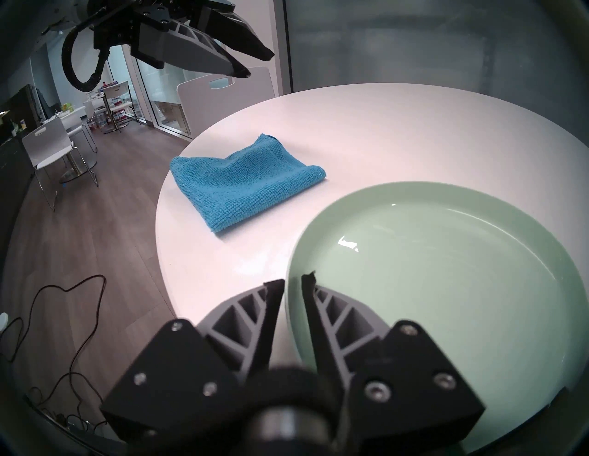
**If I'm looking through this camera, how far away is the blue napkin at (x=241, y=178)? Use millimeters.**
226 mm

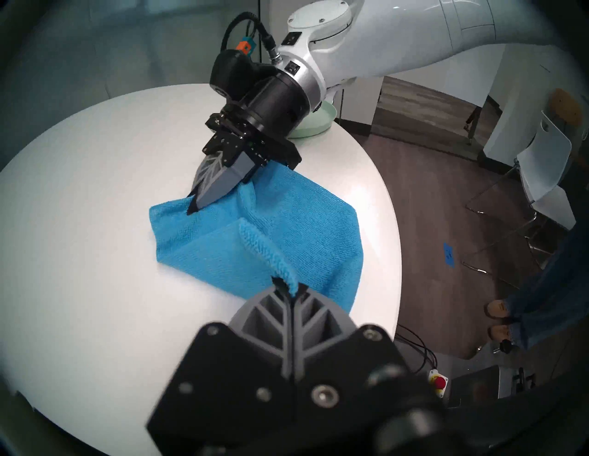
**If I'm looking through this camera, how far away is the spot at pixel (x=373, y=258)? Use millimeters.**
230 mm

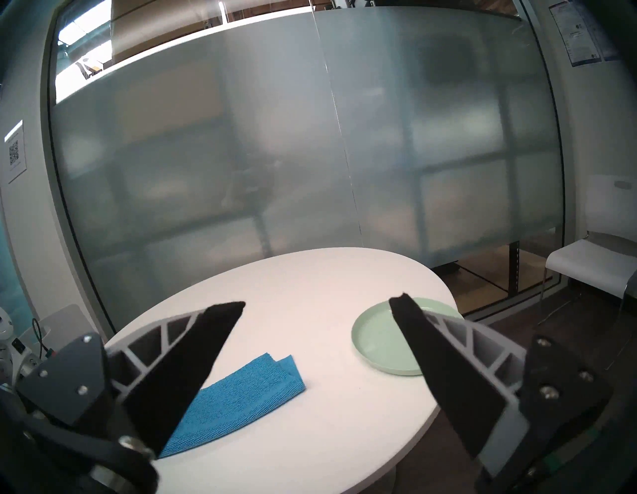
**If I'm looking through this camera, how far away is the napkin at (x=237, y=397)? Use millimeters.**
340 mm

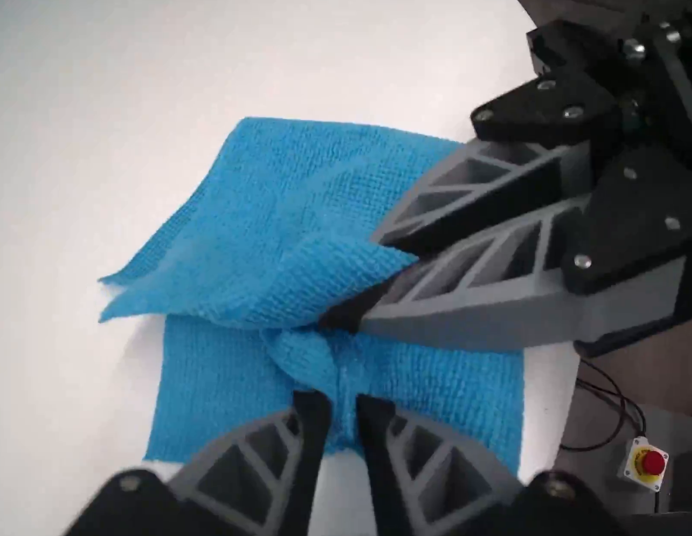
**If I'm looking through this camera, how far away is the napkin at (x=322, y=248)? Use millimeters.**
109 mm

